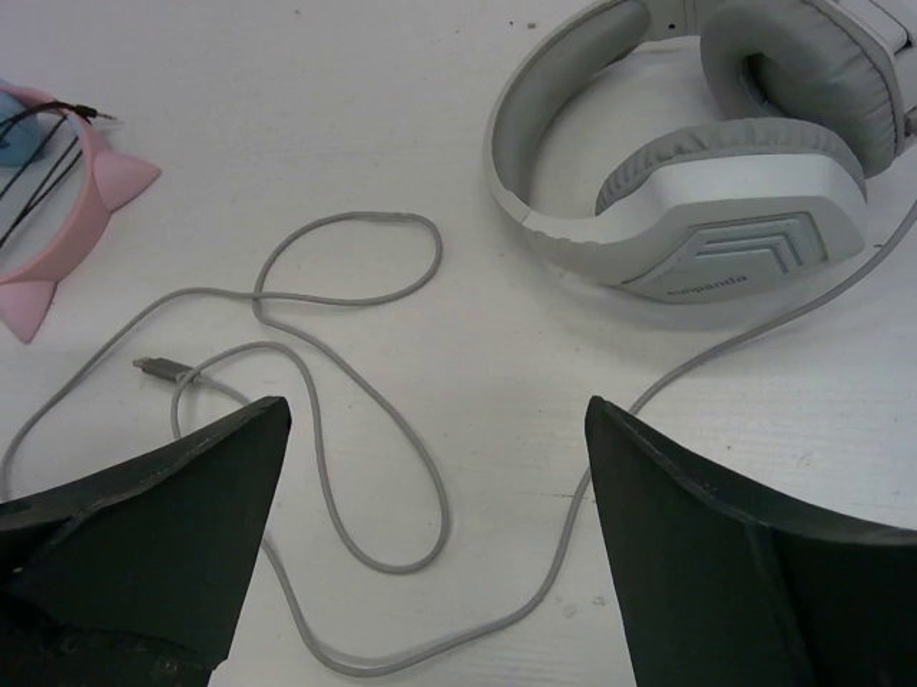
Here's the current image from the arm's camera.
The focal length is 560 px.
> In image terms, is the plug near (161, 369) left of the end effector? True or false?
true
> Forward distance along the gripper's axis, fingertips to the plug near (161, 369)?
14.7 cm
